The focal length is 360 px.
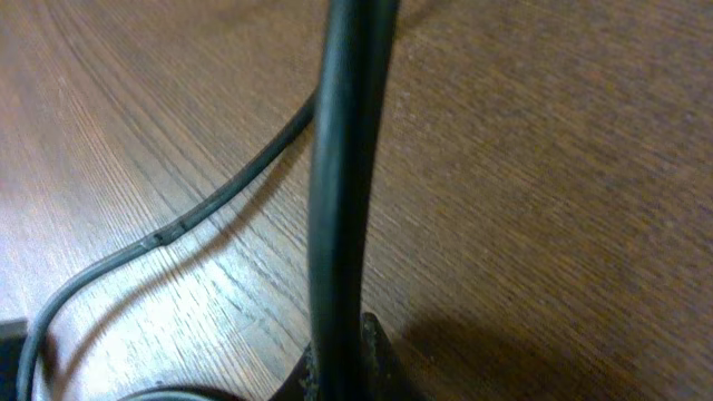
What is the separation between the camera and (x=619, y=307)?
0.09 m

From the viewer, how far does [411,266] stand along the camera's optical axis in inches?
4.36

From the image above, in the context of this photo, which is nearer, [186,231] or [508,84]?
[508,84]

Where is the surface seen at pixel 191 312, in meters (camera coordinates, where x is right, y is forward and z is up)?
(-0.064, 0.143, -0.045)

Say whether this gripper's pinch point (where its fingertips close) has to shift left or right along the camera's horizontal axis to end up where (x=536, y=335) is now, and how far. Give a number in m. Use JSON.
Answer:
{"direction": "right", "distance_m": 0.048}

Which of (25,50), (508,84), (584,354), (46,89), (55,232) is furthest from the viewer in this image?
(25,50)

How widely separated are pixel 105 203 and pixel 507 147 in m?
0.19

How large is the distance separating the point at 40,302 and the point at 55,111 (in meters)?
0.12

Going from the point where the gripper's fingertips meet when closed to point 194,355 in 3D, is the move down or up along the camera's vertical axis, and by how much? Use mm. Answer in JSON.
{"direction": "down", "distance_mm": 25}

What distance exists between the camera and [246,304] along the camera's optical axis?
0.435ft

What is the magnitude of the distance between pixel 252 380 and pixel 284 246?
0.05 m

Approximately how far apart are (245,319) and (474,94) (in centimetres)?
11.1

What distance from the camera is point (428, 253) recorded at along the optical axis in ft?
0.36

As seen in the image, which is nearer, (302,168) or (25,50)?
(302,168)

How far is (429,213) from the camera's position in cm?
11.3

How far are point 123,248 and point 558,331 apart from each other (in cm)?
17.9

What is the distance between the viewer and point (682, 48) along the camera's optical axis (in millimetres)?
95

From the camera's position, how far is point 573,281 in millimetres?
92

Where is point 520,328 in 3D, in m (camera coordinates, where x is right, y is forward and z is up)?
(0.044, 0.095, -0.034)

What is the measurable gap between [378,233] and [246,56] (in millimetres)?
108

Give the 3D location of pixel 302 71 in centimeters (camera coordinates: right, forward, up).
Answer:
(-2.1, 15.0, 5.3)

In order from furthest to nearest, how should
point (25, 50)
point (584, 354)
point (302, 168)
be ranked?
point (25, 50) → point (302, 168) → point (584, 354)

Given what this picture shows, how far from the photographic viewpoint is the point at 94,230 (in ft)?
0.60

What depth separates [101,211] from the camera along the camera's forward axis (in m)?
0.18

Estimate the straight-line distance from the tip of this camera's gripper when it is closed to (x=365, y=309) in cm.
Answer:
1.9

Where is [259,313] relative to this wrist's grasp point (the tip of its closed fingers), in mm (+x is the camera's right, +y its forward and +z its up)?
(-34, 35, -6)

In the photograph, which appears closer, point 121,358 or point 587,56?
point 587,56
